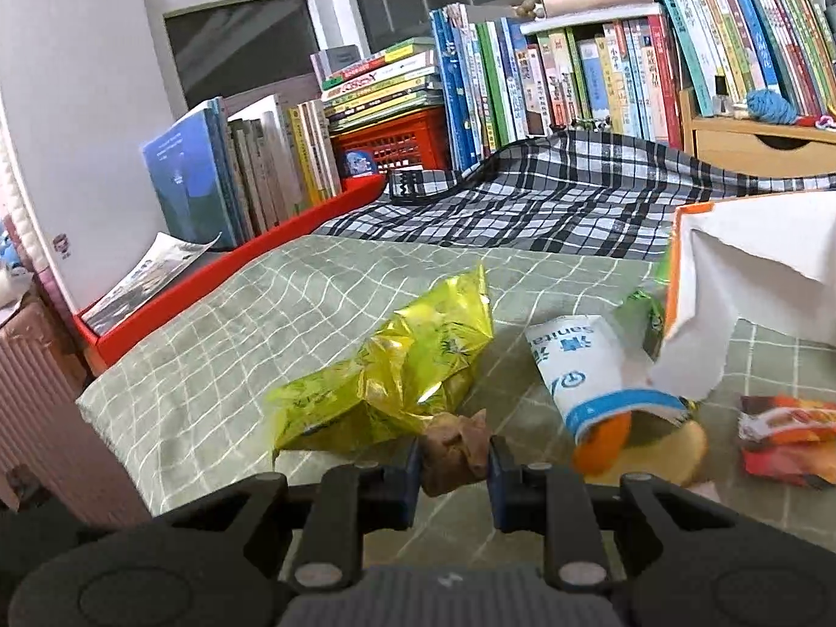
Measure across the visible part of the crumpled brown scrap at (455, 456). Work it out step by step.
Actual span ≈ 2.1 cm
Edge pixels: (453, 414), (458, 487)
Span in the image = √((458 − 453)² + (487 − 414)²) = 73 px
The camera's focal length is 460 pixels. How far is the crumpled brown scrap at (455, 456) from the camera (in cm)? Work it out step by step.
Distance from the camera = focal length × actual span ÷ span in the image = 460 × 2.1 ÷ 73 = 13.2 cm
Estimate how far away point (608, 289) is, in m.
0.316
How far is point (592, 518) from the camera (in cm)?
7.2
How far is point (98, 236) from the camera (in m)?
0.570
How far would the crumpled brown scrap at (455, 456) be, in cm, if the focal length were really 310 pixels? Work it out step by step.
Distance from the camera = focal length × actual span ÷ span in the image = 310 × 2.1 ÷ 73 = 8.9 cm
